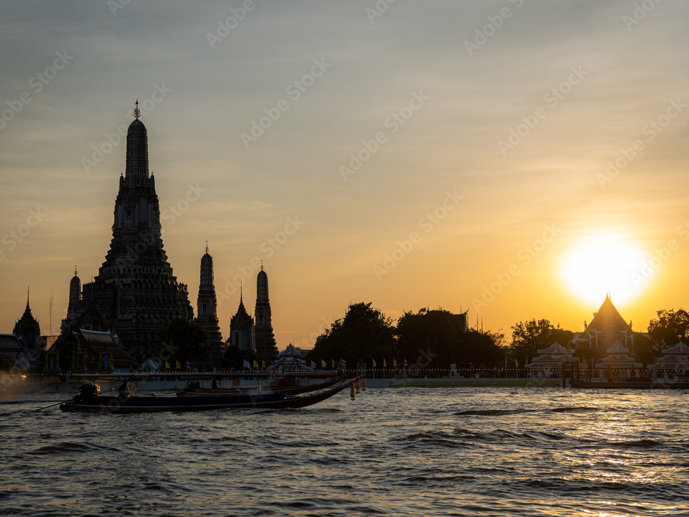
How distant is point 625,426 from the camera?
1640 inches

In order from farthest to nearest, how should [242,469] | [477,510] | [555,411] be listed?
[555,411]
[242,469]
[477,510]

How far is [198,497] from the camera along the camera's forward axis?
23303mm

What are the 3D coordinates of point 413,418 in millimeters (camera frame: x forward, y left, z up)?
(46920, -3967, -9200)

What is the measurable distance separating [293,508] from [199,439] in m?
16.1

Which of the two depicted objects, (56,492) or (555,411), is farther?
(555,411)

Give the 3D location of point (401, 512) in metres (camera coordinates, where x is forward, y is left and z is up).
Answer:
(21.09, -1.46, -6.58)

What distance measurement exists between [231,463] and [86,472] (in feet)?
16.7

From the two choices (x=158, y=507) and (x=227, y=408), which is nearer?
(x=158, y=507)

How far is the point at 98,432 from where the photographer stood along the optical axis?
39511 millimetres

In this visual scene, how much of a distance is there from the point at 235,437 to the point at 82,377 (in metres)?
14.6

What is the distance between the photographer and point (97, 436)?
3783 centimetres

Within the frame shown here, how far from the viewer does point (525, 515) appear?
20661 millimetres

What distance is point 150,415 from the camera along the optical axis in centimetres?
4945

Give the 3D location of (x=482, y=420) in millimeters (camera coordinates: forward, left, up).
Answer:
(45015, -7604, -8942)

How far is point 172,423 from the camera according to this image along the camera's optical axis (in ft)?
146

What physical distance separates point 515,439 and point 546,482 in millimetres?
10935

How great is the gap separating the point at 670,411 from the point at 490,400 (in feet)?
53.3

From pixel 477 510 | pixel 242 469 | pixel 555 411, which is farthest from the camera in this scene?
pixel 555 411

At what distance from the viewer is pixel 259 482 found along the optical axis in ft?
84.1

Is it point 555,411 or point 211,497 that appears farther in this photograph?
point 555,411

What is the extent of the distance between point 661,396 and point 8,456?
58155 millimetres

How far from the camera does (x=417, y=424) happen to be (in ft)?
141
